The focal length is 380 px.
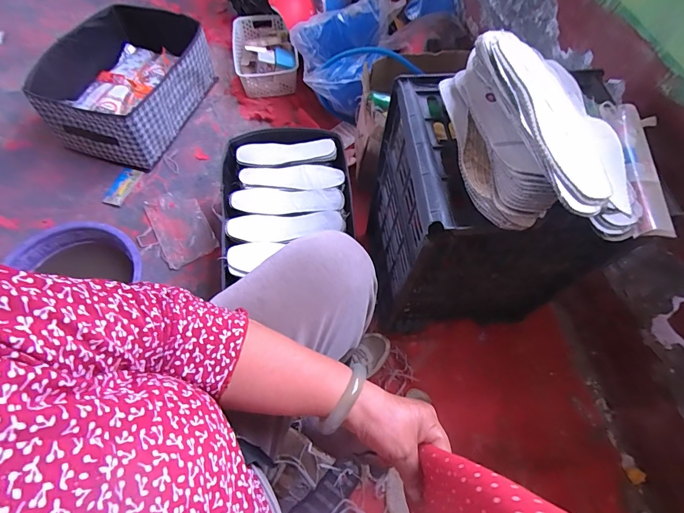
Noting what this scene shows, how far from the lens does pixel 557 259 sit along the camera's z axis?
0.615m

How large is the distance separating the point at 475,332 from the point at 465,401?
15.7cm

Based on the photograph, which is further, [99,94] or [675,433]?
[99,94]

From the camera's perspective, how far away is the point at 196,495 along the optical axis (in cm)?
24.1

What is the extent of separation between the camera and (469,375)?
0.817m

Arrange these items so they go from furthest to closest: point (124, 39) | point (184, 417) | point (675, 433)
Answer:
point (124, 39) > point (675, 433) > point (184, 417)

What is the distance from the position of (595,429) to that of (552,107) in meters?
0.721

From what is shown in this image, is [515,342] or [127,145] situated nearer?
[515,342]

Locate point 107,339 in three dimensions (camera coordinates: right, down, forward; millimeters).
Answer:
(-167, 59, 268)

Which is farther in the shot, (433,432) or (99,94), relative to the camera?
(99,94)

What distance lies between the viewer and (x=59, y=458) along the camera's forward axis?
7.51 inches

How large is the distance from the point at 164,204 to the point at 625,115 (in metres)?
0.990

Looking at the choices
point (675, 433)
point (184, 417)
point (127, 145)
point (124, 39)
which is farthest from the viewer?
point (124, 39)

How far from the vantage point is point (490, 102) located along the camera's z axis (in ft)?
1.604

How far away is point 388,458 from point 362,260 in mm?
205

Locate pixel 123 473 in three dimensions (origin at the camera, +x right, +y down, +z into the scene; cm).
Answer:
(-12.4, 12.3, 21.5)

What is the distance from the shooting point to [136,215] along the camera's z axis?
1.024m

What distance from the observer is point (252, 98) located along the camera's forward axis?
1217 mm

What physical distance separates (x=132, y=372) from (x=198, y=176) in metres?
0.882

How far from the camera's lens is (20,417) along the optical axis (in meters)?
0.184

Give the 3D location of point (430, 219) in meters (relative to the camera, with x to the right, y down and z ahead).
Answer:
(0.108, -0.045, 0.461)

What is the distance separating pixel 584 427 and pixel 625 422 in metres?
0.088

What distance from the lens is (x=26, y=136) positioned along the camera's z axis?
45.74 inches
